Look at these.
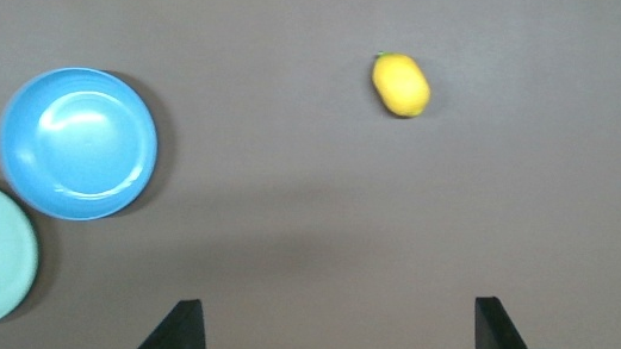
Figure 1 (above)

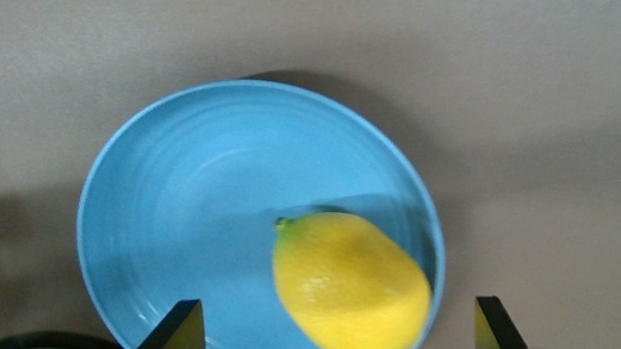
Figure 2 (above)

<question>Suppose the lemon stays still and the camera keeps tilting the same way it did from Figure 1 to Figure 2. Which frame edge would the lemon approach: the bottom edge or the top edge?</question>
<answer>the bottom edge</answer>
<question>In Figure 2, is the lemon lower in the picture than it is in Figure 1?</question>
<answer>yes</answer>
